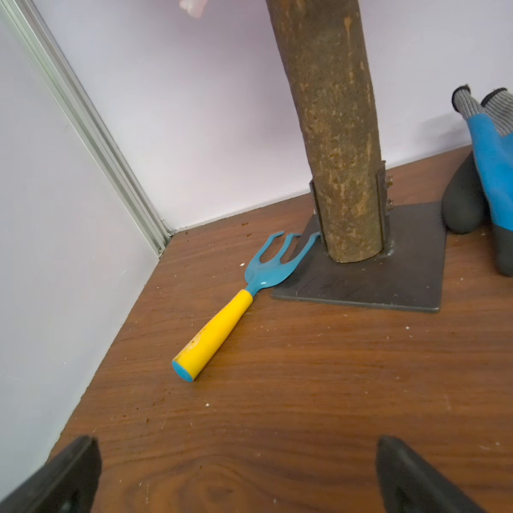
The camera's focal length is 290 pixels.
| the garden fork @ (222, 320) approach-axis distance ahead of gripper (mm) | 175 |
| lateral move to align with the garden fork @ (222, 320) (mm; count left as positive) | +11 |
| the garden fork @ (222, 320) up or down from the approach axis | down |
